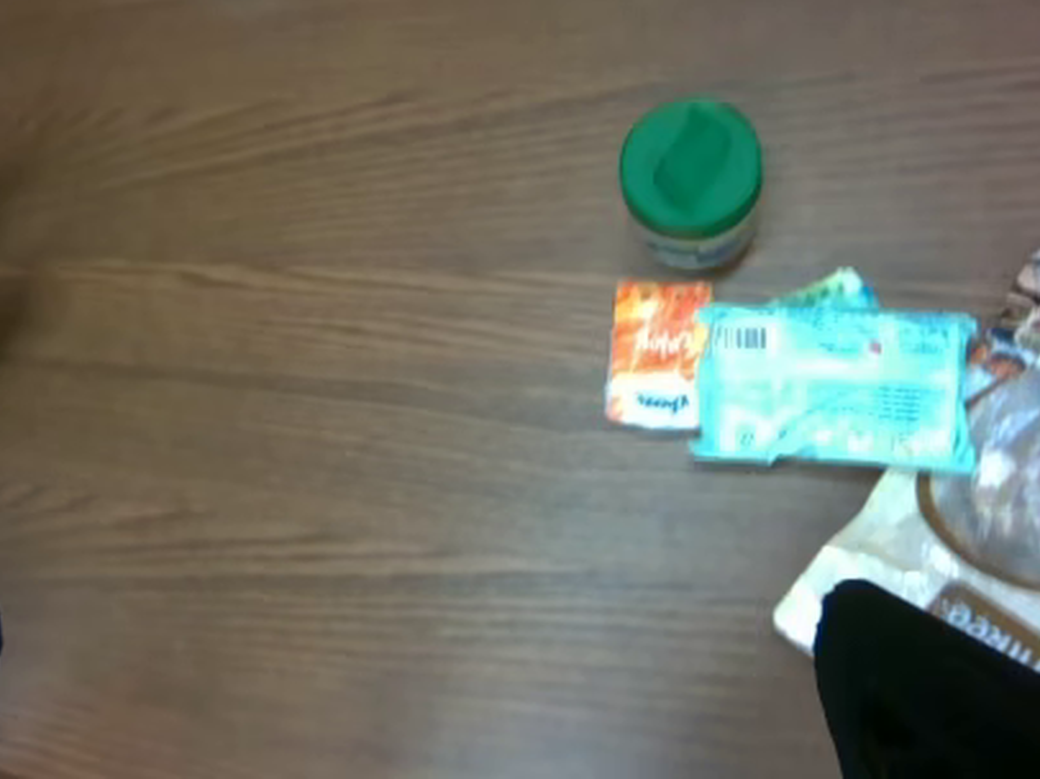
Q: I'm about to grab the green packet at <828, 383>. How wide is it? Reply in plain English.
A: The real width of the green packet at <828, 383> is roughly 7.1 cm.
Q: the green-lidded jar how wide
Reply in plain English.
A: The width of the green-lidded jar is 6.3 cm.
